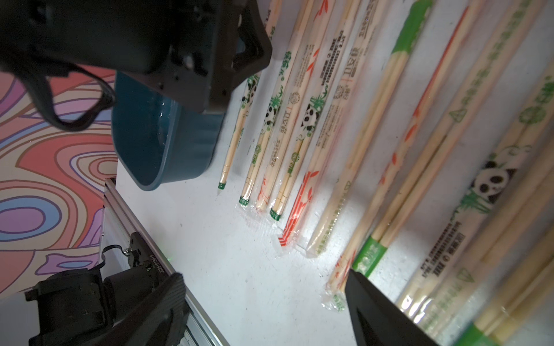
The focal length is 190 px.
How far is the paired disposable chopsticks near [308, 116] located from the counter near [210, 240]? 0.183m
What's nearer the camera in this picture, the counter near [210, 240] or the paired disposable chopsticks near [308, 116]? the paired disposable chopsticks
From where this photo was taken, how far away is pixel [463, 167]? 0.109m
In terms of distance from the camera, by what margin does pixel [97, 256] exceed pixel [253, 225]? 0.328m
Of pixel [196, 87] and pixel [386, 90], which lies nearer to the camera? pixel [196, 87]
Compute the depth of pixel [432, 86] in camera coordinates. 0.115m
